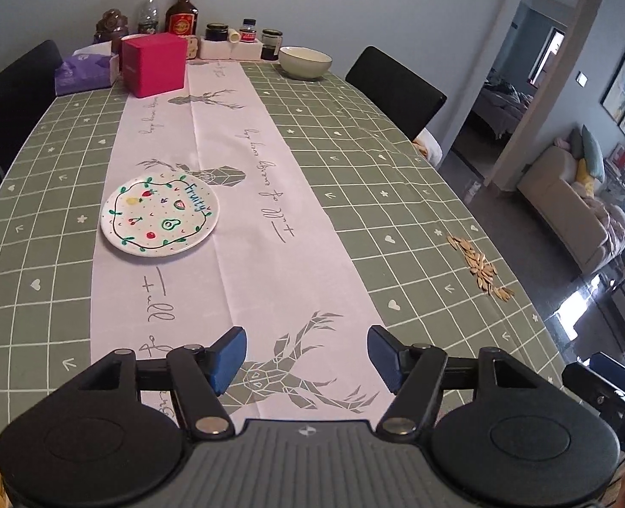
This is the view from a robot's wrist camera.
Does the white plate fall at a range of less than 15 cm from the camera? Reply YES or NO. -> NO
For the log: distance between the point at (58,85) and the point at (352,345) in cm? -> 81.4
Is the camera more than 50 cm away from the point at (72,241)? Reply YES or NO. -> NO
